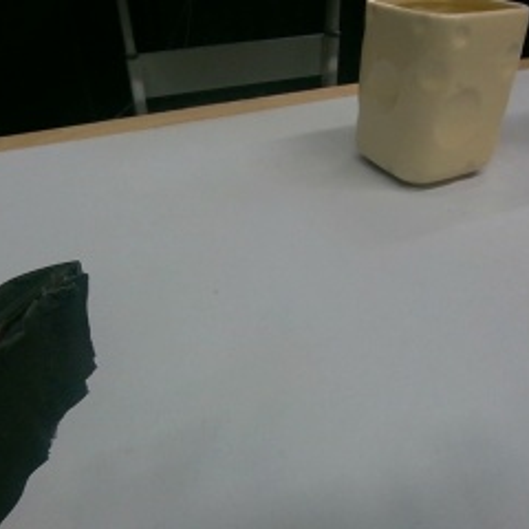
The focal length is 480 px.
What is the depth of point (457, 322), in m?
0.229
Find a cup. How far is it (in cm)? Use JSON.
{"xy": [435, 91], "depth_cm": 29.3}
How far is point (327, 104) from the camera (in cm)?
48.4
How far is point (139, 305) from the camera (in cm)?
24.1
